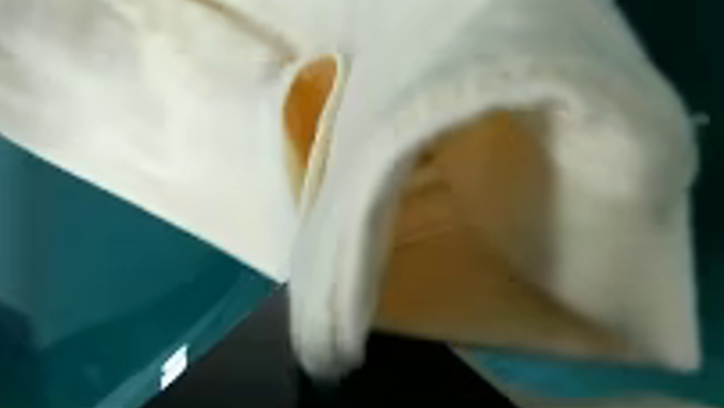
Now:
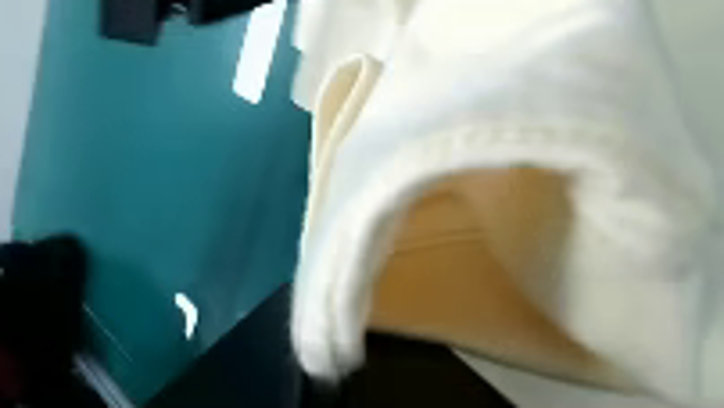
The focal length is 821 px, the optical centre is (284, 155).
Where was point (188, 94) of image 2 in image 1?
out of view
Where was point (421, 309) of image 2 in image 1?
moved
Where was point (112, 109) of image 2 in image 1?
out of view
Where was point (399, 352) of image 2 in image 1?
on the gripper
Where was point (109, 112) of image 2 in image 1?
out of view
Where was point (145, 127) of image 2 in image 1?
out of view
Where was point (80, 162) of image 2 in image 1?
out of view
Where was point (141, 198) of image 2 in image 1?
out of view
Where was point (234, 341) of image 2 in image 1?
on the gripper
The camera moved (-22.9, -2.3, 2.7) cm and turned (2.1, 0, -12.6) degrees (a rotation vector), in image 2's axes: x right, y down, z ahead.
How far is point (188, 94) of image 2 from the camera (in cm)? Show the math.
In image 1: out of view, so can't triangulate
Estimated depth ≈ 66.1 cm
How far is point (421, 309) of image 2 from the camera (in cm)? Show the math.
In image 1: it moved, so can't triangulate
Estimated depth ≈ 13.0 cm
